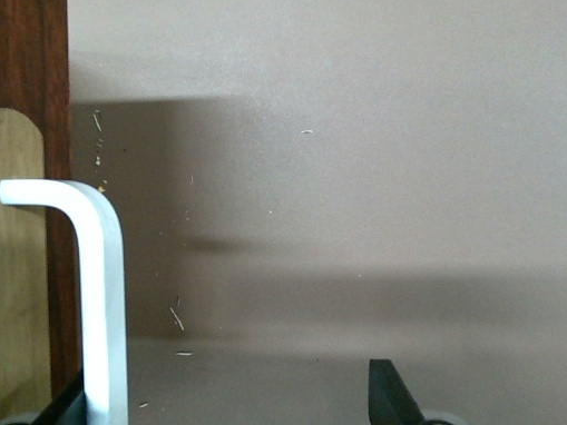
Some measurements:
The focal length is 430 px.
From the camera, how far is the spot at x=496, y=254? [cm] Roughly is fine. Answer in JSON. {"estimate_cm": 27}
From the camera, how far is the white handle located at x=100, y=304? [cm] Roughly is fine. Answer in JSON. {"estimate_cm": 12}
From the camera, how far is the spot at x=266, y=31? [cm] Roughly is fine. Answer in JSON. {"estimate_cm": 27}
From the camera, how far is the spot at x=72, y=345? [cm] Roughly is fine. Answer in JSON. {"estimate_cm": 16}
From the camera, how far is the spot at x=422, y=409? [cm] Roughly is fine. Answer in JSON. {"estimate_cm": 28}
